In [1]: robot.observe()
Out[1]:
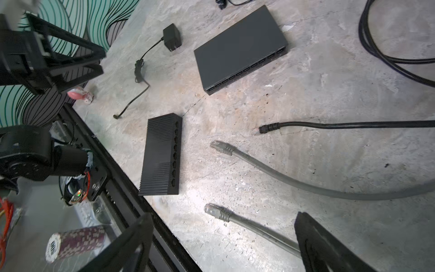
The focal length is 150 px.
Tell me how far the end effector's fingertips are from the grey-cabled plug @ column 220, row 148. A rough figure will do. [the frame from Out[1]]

16 centimetres.

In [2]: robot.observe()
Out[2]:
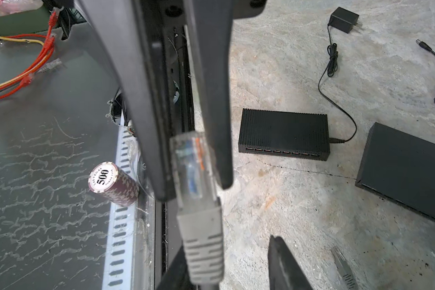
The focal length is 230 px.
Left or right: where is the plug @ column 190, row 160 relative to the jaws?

Left.

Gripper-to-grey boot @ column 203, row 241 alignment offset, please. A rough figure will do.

Left: 1 centimetre, up: 3 centimetres.

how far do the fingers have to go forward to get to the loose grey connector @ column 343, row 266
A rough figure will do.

12 centimetres.

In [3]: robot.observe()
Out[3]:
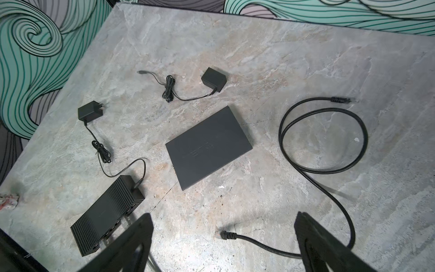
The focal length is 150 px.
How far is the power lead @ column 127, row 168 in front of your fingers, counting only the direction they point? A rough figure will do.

23 centimetres.

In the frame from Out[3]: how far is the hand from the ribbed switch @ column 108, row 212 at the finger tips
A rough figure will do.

34 centimetres.

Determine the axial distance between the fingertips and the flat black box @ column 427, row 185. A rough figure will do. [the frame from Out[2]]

18 centimetres.

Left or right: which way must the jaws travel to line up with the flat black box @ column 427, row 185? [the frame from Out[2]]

Right.

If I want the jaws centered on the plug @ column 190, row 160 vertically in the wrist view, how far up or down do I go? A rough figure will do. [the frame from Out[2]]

Up: 5 centimetres.

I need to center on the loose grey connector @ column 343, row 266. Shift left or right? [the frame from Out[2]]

Right.

